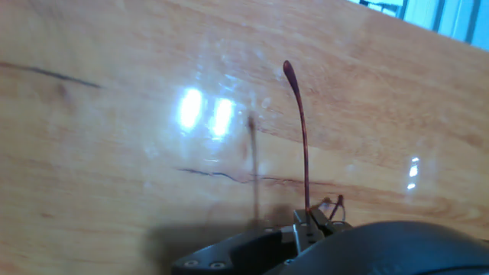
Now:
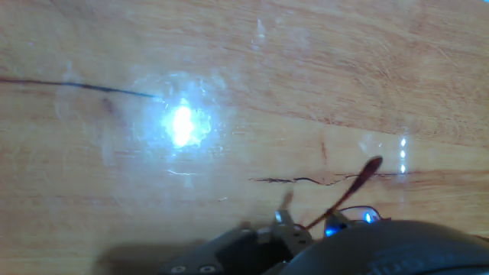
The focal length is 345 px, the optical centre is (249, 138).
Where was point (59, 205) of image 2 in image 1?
[13, 164]
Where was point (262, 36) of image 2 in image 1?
[204, 46]
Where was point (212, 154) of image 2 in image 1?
[143, 142]
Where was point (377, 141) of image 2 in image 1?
[296, 151]
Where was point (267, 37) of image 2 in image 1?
[208, 47]
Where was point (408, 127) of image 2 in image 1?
[330, 143]
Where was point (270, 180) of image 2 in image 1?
[191, 171]
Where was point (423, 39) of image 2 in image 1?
[362, 64]
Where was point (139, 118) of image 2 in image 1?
[86, 104]
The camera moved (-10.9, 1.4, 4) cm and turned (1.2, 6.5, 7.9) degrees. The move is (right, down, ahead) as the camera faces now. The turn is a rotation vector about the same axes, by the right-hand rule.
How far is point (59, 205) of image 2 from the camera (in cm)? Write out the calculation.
In image 1: (13, 164)
Lens distortion: small
Without the rotation = (13, 164) rotated by (-1.2, -6.5, -7.9) degrees = (-43, 212)
Parallax in x = -43 - 59 = -102 px
Pixels from centre = -43 - 249 = -292 px
Depth = (focal length · move right - pixels from centre · move ahead) / parallax = (345 · (-10.9) - (-292) · 4) / (-102) = (-3760.5 - (-1168)) / (-102) = -2592.5 / (-102) = 25.4 cm
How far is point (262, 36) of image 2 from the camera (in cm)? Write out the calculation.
In image 1: (204, 46)
Lens distortion: small
Without the rotation = (204, 46) rotated by (-1.2, -6.5, -7.9) degrees = (152, 62)
Parallax in x = 152 - 262 = -110 px
Pixels from centre = 152 - 249 = -97 px
Depth = (focal length · move right - pixels from centre · move ahead) / parallax = (345 · (-10.9) - (-97) · 4) / (-110) = (-3760.5 - (-388)) / (-110) = -3372.5 / (-110) = 30.7 cm
